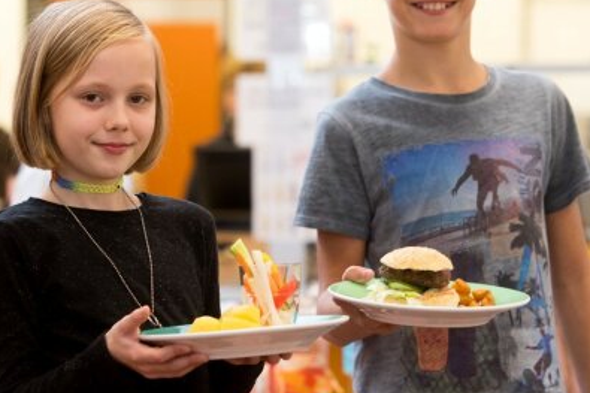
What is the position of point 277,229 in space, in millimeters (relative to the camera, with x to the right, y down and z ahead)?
(-72, 132, 5924)

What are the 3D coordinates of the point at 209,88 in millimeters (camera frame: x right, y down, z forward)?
(-473, -597, 8173)

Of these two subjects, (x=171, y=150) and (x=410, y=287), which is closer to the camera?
(x=410, y=287)

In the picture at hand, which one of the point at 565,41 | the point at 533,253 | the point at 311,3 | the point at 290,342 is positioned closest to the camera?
the point at 290,342

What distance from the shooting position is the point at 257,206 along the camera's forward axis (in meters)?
5.94

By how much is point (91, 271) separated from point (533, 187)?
0.63 m

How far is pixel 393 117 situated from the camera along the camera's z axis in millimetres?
1952

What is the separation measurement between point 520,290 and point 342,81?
15.1ft

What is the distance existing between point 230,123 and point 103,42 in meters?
4.50

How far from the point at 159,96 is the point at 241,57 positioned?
164 inches

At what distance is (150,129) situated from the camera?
170 cm

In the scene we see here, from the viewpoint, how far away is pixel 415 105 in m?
1.95

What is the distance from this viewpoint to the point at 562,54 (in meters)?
7.81

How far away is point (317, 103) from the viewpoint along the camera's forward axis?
232 inches

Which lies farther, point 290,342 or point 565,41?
point 565,41

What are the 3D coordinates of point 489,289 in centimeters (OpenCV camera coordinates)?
(24, 11, 182)

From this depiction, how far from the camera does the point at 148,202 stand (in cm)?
179

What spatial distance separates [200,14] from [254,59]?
263 cm

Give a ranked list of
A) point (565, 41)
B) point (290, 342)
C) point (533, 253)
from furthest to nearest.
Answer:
point (565, 41)
point (533, 253)
point (290, 342)

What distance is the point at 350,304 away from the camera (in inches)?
70.6

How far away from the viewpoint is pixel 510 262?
6.34 feet

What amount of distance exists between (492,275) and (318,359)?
1562mm

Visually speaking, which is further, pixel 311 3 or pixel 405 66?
pixel 311 3
